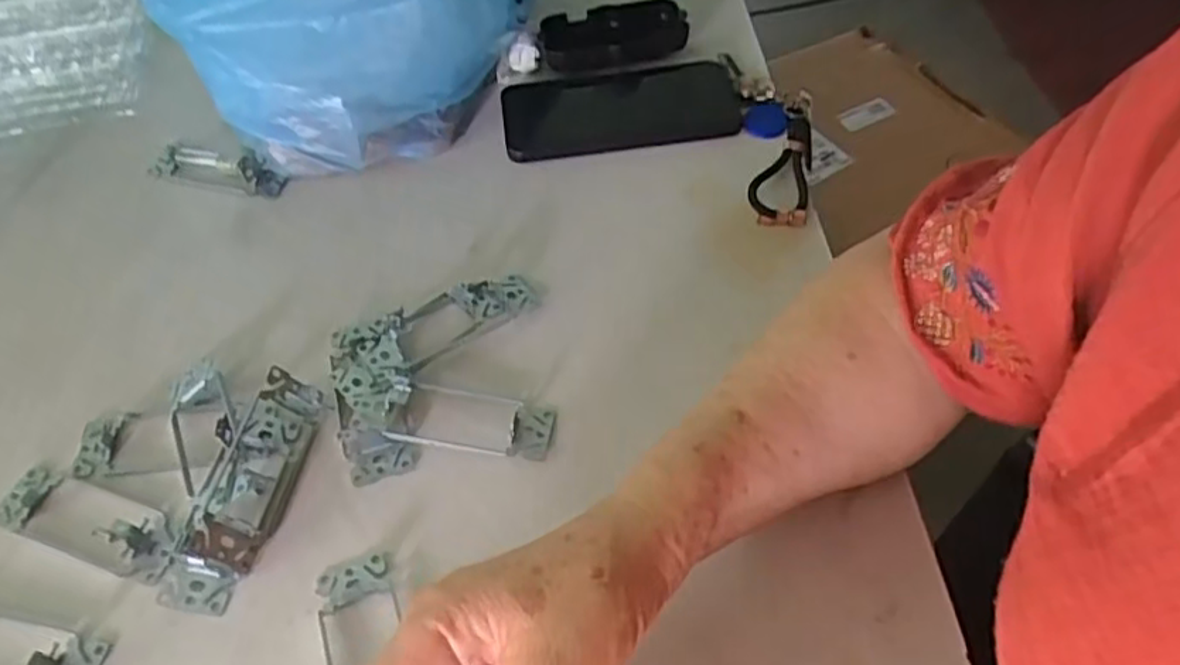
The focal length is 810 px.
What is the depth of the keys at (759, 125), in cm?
56.6
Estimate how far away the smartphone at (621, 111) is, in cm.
59.2
